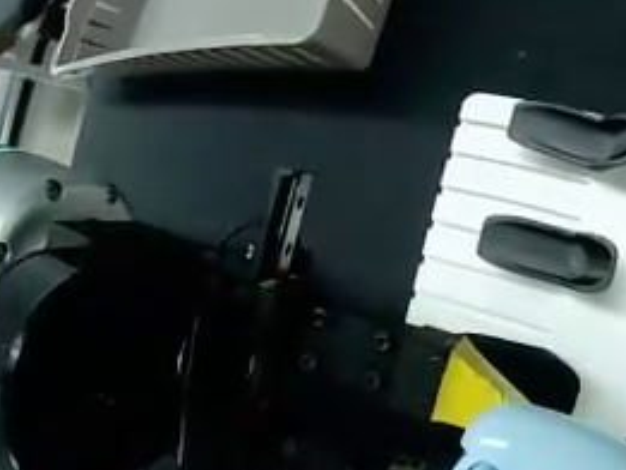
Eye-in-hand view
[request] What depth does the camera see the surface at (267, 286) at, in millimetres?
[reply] roughly 149 mm
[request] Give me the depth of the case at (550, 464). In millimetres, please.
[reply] roughly 96 mm
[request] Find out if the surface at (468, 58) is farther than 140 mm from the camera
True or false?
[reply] true
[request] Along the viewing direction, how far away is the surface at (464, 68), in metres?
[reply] roughly 0.28 m
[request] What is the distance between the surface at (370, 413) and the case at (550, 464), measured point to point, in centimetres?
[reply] roughly 6 cm
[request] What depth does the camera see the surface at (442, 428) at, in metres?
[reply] roughly 0.13 m
